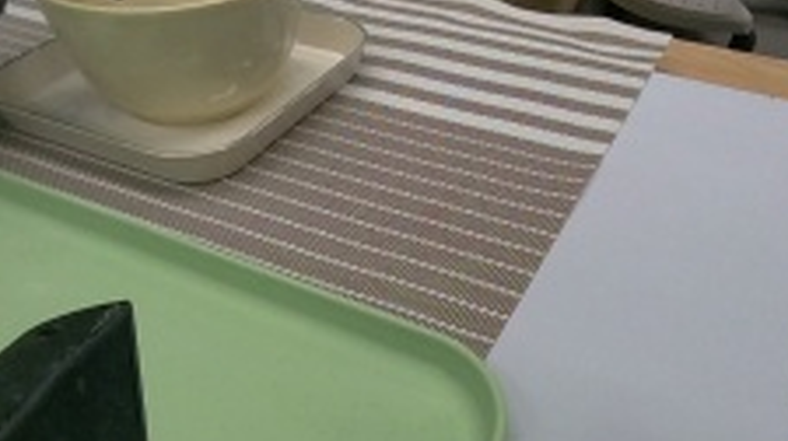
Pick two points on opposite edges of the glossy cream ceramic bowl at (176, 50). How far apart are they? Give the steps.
Physical size ≈ 10.3 cm
Opposite edges: (47, 19), (295, 19)
Size in the image = 295 − 47 = 248 px
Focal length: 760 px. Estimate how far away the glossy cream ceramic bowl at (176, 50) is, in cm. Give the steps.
Depth = focal length × physical size / size in the image = 760 × 10.3 / 248 = 31.6 cm
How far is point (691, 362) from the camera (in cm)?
24.9
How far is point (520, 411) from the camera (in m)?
0.235
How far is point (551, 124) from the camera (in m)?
0.360
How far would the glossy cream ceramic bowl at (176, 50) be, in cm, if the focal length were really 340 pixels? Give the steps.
Depth = focal length × physical size / size in the image = 340 × 10.3 / 248 = 14.1 cm
